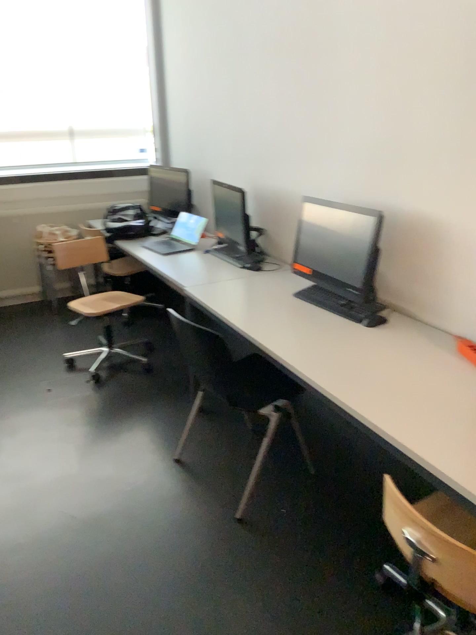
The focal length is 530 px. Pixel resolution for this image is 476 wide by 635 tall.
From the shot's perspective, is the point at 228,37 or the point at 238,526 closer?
the point at 238,526

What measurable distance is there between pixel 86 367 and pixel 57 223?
173cm

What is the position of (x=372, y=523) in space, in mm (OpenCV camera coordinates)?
(545, 860, 2135)

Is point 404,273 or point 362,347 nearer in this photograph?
point 362,347

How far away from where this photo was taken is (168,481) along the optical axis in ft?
7.90

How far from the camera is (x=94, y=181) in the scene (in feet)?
15.5

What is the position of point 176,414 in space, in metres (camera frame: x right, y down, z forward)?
(-0.34, 0.58, 2.97)

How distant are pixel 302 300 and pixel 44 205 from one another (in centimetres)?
300

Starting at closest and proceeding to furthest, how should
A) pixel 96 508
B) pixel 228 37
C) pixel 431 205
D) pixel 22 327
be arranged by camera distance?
pixel 431 205, pixel 96 508, pixel 228 37, pixel 22 327

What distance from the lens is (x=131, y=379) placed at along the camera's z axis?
3.35 metres

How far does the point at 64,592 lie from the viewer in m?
1.86

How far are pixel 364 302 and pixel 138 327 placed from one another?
7.56ft

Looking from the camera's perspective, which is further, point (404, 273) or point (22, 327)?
point (22, 327)

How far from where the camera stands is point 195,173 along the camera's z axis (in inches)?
161

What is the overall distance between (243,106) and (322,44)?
84 centimetres

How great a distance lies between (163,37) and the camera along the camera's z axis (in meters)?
4.25

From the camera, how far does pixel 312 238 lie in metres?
2.48

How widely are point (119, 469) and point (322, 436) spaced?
1.03m

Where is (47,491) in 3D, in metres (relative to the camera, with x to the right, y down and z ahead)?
(-0.85, 0.81, 2.36)

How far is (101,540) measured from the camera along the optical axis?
208cm

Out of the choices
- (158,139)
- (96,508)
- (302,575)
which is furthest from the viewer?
(158,139)

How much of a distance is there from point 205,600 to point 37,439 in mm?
1354

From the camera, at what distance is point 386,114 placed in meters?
2.21
